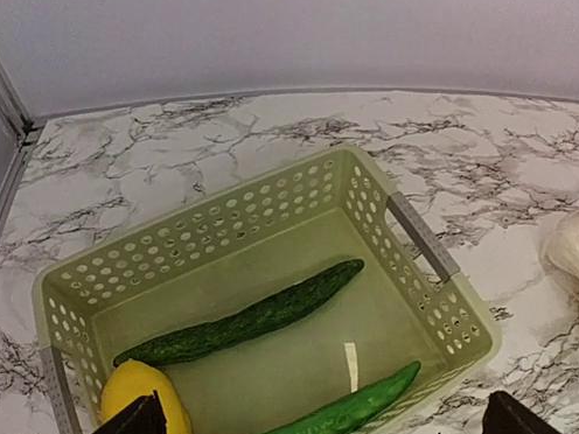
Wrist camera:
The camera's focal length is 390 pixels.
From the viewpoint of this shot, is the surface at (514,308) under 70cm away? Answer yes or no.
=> Yes.
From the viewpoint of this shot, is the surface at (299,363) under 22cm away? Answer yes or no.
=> No.
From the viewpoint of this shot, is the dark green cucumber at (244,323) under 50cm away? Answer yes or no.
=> Yes.
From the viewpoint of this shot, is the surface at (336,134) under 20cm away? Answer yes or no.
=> No.
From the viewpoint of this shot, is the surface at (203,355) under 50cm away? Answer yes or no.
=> Yes.
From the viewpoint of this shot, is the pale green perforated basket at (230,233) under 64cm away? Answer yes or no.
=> Yes.
